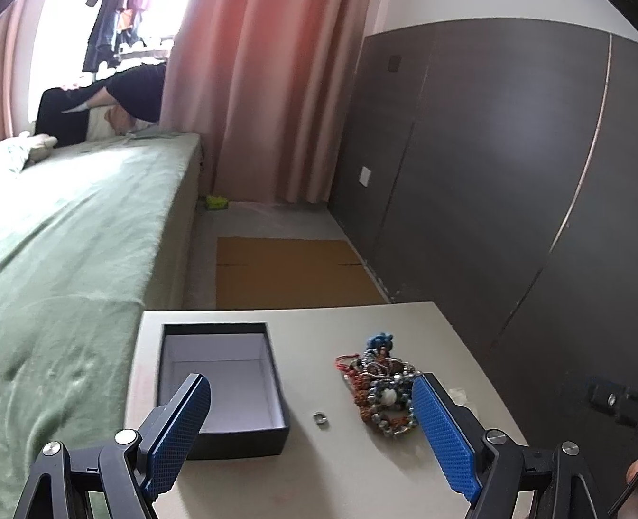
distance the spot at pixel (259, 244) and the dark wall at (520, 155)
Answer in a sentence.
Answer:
Between the spot at pixel (259, 244) and the dark wall at (520, 155), the distance is 1151 mm.
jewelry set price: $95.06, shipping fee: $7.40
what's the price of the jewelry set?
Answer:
$95.06
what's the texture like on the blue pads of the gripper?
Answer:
ridged and bumpy
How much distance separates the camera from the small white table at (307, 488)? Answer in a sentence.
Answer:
As far as I can tell, the small white table at (307, 488) is 195 mm from the camera.
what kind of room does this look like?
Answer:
a bedroom
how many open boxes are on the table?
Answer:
one
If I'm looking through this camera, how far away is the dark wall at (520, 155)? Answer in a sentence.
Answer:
The camera is separated from the dark wall at (520, 155) by 612 mm.
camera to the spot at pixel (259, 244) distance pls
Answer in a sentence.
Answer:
The z-distance from the camera to the spot at pixel (259, 244) is 1389 mm.
